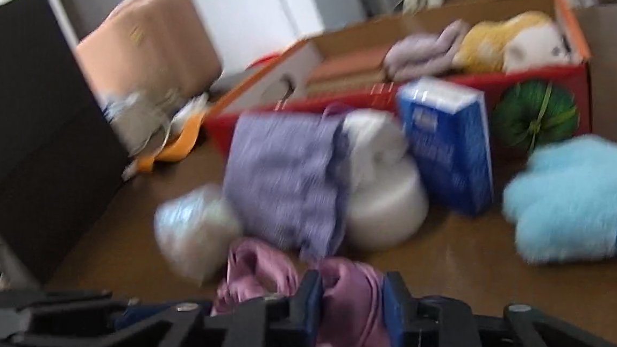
Range to the blue plush at pixel (586, 200), in cm? Number only.
16.3
Quick check: how far is the box at pixel (445, 122) from the blue plush at pixel (586, 200), in cm? Number only.
8.2
Please tell me how long the box at pixel (445, 122) is. Give it in cm. Number only.
8.0
For this image, determine the depth of the box at pixel (445, 122). Give it in cm. Number only.
20.3
